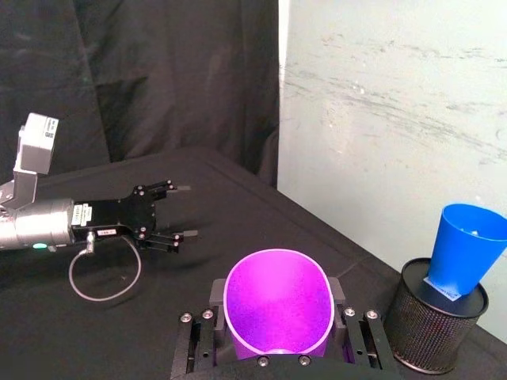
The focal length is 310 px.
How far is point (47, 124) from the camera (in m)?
0.284
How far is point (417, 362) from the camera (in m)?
0.344
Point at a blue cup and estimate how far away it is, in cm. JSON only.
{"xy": [470, 241], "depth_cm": 28.5}
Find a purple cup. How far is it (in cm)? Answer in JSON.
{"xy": [279, 304], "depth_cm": 17.0}
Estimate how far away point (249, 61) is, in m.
0.868
